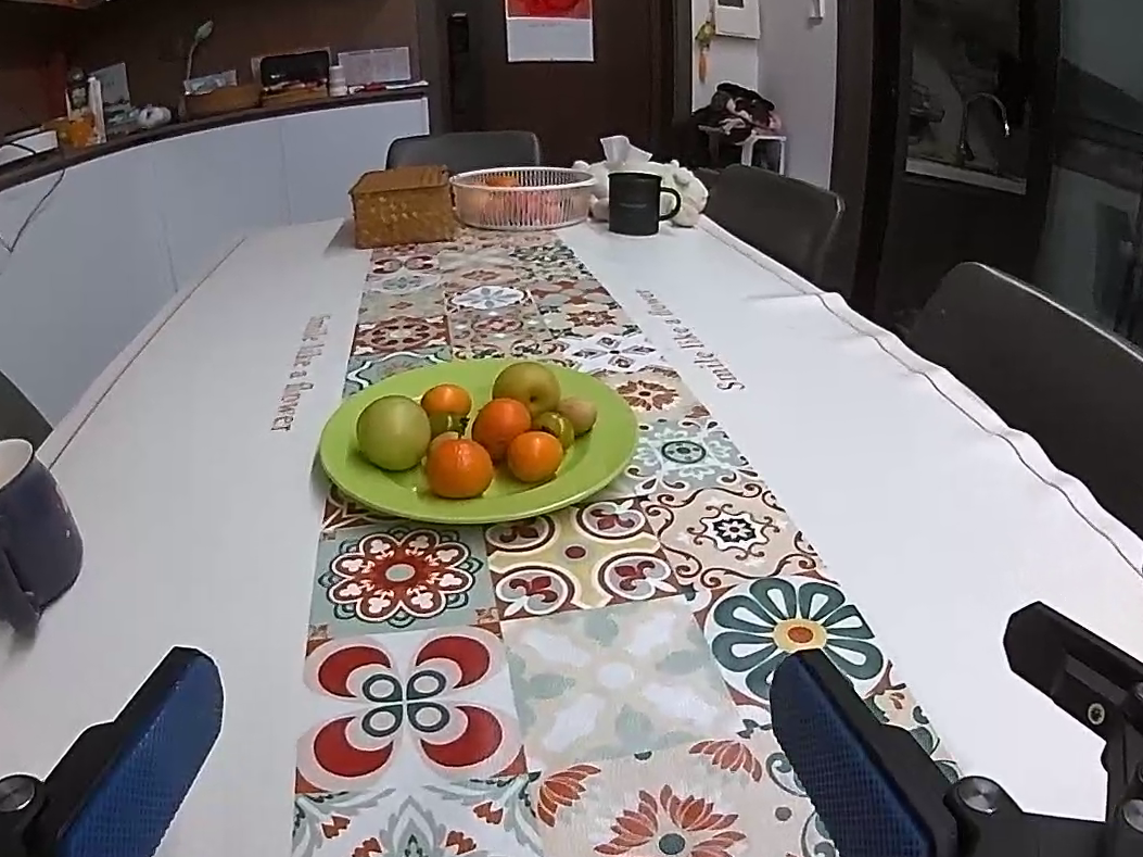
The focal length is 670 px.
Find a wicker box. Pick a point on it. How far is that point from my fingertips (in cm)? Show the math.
Where the fingertips would meet: pixel (495, 639), depth ≈ 13.1 cm
Wicker box: pixel (404, 204), depth ≈ 97.4 cm
Ahead = object depth - fingertip depth = 97.4 - 13.1 = 84.3 cm
Right of the fingertips ≈ -14.2 cm
Down from the fingertips ≈ -43.8 cm
Distance = √(ahead² + right² + down²) = √(84.3² + (-14.2)² + (-43.8)²) = 96.1 cm
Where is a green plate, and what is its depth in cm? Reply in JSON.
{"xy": [597, 458], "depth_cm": 43.2}
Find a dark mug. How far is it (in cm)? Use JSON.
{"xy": [12, 538], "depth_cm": 31.0}
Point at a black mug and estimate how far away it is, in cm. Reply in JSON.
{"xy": [633, 194], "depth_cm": 98.3}
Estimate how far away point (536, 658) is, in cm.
31.1
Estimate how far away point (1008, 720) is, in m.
0.241
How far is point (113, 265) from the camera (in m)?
1.491
